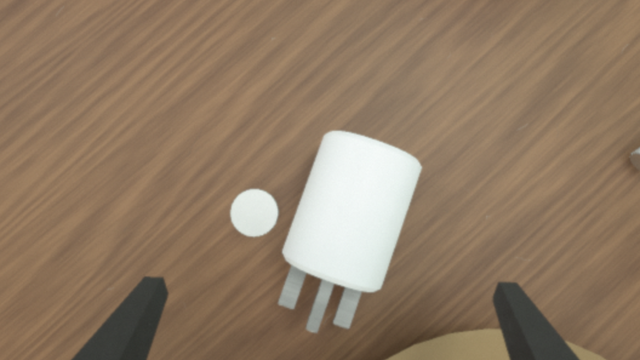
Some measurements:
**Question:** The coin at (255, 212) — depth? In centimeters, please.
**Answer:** Roughly 17.5 cm.

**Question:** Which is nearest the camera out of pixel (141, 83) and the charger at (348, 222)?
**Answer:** The charger at (348, 222) is the nearer one.

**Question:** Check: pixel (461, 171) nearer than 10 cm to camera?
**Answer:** no

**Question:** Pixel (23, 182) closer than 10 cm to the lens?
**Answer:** no

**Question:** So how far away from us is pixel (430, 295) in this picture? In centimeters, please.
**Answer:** 17.4 cm, roughly.

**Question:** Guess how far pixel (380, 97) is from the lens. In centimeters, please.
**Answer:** It's roughly 17.9 cm from the lens.

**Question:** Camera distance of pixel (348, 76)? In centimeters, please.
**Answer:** Maybe 18.0 cm.

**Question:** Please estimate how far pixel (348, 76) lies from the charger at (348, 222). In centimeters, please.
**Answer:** Best guess: 7.3 cm.

